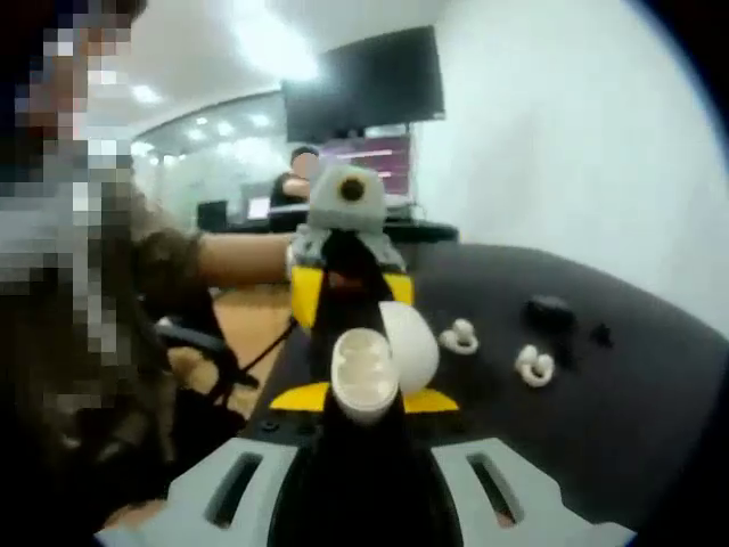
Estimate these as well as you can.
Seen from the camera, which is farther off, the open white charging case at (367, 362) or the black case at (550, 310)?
black case
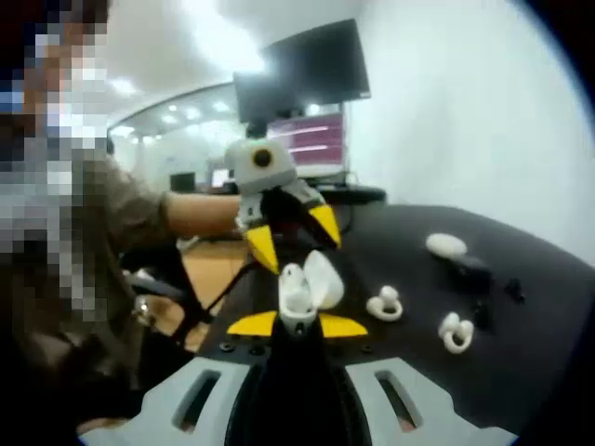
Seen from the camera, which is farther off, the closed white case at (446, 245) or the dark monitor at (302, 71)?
dark monitor
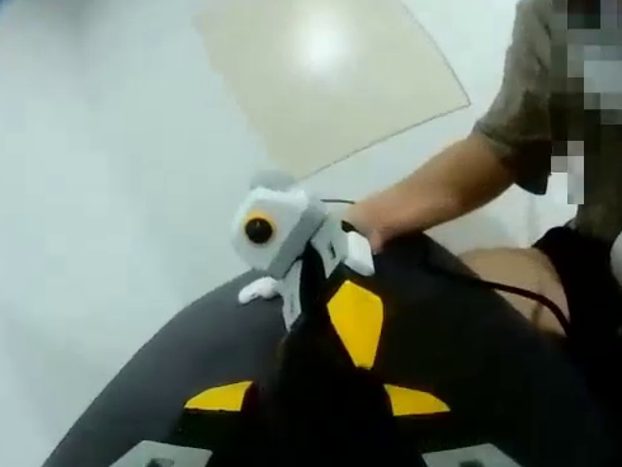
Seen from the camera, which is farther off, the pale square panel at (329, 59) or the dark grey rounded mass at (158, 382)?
pale square panel
